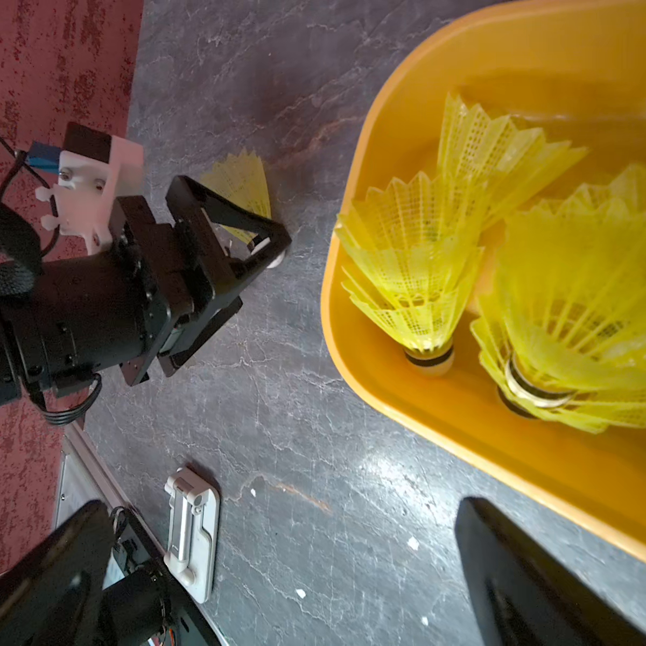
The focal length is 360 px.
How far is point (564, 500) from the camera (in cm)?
13.2
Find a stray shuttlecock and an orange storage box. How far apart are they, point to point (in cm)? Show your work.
Stray shuttlecock: pixel (427, 297), depth ≈ 15.6 cm
Orange storage box: pixel (628, 77), depth ≈ 14.2 cm
Gap in the image plane ≈ 10.9 cm
Depth gap = 15.6 − 14.2 = 1.4 cm
Total distance = √(gap in the image plane² + depth gap²) = √(10.9² + 1.4²) = 11.0 cm
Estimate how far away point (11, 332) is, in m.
0.15
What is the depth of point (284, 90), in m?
0.29
